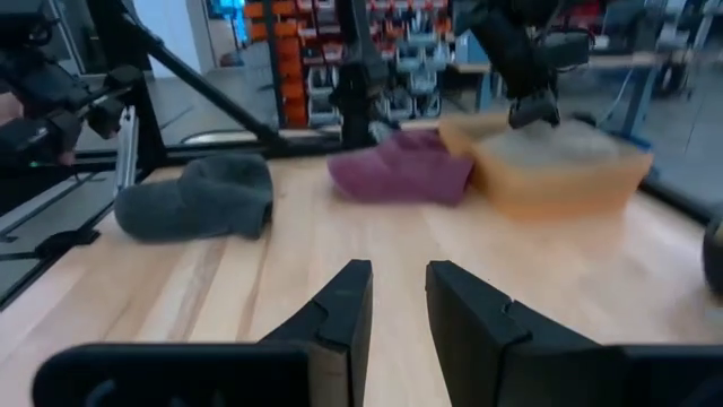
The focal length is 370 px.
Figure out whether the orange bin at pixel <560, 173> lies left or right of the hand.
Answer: Pretty sure it's right.
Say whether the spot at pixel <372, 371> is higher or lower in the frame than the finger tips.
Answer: The spot at pixel <372, 371> is lower in the frame.
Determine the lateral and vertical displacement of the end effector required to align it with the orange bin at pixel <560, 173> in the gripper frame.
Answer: Move the gripper 225 mm to the right and 59 mm down.
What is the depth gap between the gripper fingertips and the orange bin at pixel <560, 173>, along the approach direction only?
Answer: Roughly 327 mm ahead of the tips.
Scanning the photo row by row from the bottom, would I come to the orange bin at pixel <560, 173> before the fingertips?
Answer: No.
